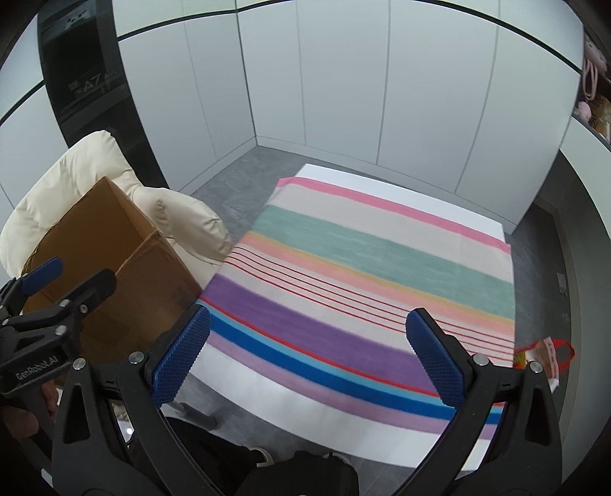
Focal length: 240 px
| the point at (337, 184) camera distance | 54.4 centimetres. |
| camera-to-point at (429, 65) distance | 69.5 centimetres. |
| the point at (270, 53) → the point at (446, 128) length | 103.0 centimetres. |
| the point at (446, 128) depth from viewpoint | 86.4 centimetres. |
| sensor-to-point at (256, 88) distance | 125.7 centimetres. |
